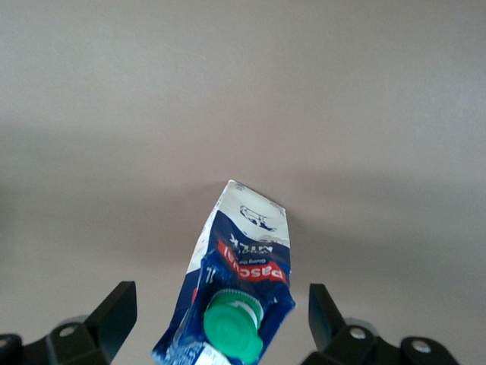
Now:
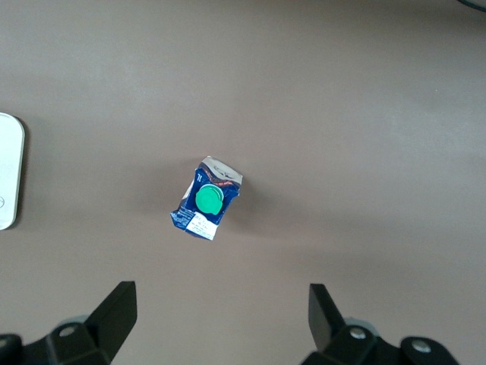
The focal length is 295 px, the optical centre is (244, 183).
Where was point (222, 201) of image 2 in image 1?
[261, 335]
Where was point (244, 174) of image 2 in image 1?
[287, 206]
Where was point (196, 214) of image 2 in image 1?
[206, 346]
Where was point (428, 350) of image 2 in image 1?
on the gripper
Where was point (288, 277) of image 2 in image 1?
hidden
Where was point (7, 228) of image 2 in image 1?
out of view
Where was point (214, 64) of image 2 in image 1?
[235, 29]
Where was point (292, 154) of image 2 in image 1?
[367, 174]
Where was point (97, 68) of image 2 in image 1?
[51, 49]
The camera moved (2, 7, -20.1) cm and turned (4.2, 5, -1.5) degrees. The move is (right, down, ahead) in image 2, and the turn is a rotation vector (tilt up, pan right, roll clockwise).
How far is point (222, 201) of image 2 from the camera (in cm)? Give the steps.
In image 1: (261, 335)
Lens distortion: small
Corrected for the turn = (261, 335) rotated by (-4.2, -5, 1.5) degrees = (231, 363)
Shift in y = 363 − 201 = 162 px
Pixels from centre = 363 − 183 = 180 px
Depth = (focal length × move down − pixels from centre × move ahead) / shift = (295 × 7 − 180 × (-20.1)) / 162 = (2065 − (-3618)) / 162 = 5683 / 162 = 35.1 cm
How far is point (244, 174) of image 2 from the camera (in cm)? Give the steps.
In image 1: (287, 206)
Lens distortion: small
Corrected for the turn = (287, 206) rotated by (-4.2, -5, 1.5) degrees = (260, 228)
Shift in y = 228 − 174 = 54 px
Pixels from centre = 228 − 183 = 45 px
Depth = (focal length × move down − pixels from centre × move ahead) / shift = (295 × 7 − 45 × (-20.1)) / 54 = (2065 − (-904.5)) / 54 = 2969.5 / 54 = 55.0 cm
